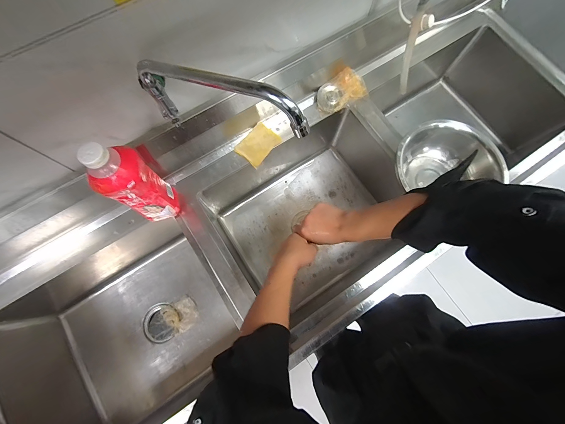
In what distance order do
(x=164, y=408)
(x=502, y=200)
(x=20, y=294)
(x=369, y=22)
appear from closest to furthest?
(x=502, y=200) < (x=20, y=294) < (x=369, y=22) < (x=164, y=408)

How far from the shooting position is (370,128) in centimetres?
70.9

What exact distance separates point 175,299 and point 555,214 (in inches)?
34.52

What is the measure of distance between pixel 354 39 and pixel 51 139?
29.46 inches

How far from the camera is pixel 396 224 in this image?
40.0 cm

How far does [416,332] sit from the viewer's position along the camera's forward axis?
476mm

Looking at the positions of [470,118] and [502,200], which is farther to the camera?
[470,118]

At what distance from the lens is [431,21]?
0.67 m

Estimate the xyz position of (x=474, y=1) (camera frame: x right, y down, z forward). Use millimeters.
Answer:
(635, -695, 842)

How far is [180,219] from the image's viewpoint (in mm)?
640

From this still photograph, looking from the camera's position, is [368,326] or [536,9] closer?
[368,326]

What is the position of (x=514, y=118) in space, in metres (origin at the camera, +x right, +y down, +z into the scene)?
(0.853, -0.344, 0.938)

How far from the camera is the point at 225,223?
0.86 metres

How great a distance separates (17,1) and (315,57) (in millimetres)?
611

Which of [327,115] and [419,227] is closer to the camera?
[419,227]

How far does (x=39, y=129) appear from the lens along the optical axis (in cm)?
42.9

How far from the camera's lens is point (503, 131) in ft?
3.32

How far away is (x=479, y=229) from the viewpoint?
0.32 meters

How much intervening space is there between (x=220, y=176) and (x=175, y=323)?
479 mm

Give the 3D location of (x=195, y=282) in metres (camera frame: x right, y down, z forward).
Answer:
(-0.283, 0.228, 0.825)

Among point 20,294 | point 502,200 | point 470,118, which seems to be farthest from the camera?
point 470,118

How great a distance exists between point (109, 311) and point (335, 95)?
936mm

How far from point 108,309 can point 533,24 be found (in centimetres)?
190.2
